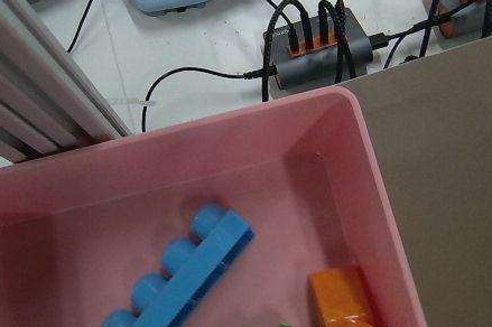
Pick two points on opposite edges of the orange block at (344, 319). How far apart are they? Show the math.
Real size ≈ 3.2 cm
Edge pixels: (322, 325), (371, 313)
Size in the image = √((371 − 322)² + (325 − 313)²) = 50 px
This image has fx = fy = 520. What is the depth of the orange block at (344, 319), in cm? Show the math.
Depth = focal length × real size ÷ size in the image = 520 × 3.2 ÷ 50 = 33.3 cm
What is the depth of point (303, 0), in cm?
56.1
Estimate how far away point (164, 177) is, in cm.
38.0
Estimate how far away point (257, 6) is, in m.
0.57
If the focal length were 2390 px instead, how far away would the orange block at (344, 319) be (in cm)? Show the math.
Depth = focal length × real size ÷ size in the image = 2390 × 3.2 ÷ 50 = 153.0 cm
